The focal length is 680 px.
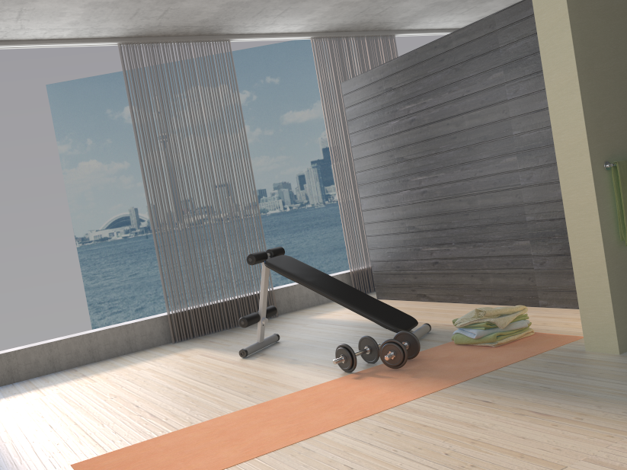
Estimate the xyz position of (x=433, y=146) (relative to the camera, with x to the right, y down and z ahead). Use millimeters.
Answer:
(989, -731, 5661)

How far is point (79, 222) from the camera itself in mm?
35528

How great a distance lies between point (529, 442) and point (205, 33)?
16.2ft

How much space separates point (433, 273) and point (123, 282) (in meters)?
31.9

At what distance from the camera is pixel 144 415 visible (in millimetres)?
3783

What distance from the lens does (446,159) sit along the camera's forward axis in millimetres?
5559

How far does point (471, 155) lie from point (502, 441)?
10.2 ft

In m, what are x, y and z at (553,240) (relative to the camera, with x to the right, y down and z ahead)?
(1.67, 0.04, 4.79)

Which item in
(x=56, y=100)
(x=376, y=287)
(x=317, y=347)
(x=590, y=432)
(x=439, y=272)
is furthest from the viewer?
(x=56, y=100)

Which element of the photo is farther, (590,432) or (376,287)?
(376,287)

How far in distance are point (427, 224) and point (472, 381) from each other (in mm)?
2588

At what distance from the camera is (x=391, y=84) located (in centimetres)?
598

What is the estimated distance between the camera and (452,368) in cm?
372

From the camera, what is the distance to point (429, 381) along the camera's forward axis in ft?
11.6

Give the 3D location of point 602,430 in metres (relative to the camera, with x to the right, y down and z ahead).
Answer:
(1.07, 0.73, 2.54)

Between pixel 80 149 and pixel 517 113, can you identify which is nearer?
pixel 517 113

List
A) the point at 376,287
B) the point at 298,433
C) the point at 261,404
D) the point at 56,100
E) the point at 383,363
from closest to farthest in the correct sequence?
1. the point at 298,433
2. the point at 261,404
3. the point at 383,363
4. the point at 376,287
5. the point at 56,100

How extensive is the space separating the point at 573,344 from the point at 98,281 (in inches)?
1356

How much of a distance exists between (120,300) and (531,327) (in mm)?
33590

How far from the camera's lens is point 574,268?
3.62 meters

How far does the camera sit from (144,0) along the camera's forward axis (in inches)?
201

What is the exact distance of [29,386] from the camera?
518 centimetres

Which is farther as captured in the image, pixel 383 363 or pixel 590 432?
pixel 383 363
